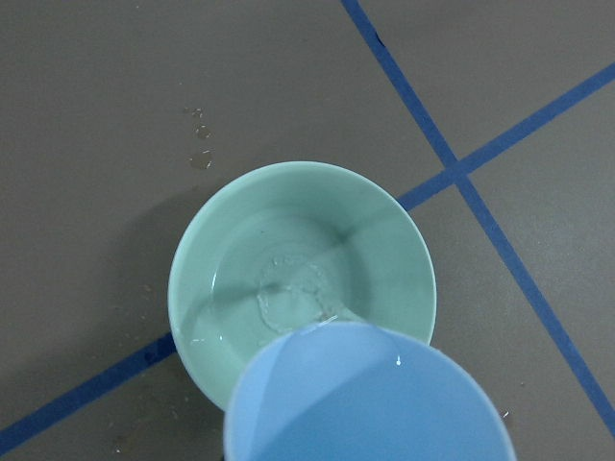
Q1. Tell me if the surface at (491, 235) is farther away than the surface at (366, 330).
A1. yep

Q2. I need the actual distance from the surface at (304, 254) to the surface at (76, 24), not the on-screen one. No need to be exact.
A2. 18 cm

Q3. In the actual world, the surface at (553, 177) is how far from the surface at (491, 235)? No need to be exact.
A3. 6 cm

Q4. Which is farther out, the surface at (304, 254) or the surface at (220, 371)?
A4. the surface at (304, 254)

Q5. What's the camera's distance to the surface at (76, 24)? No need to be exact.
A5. 24 cm

